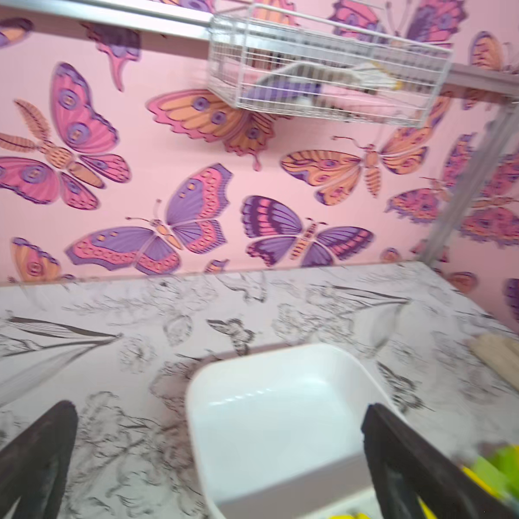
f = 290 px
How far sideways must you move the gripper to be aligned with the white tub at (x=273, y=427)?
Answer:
6.7 cm to the right
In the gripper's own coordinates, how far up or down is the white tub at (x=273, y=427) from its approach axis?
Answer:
26.5 cm down
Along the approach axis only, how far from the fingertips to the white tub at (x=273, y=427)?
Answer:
17.7 cm
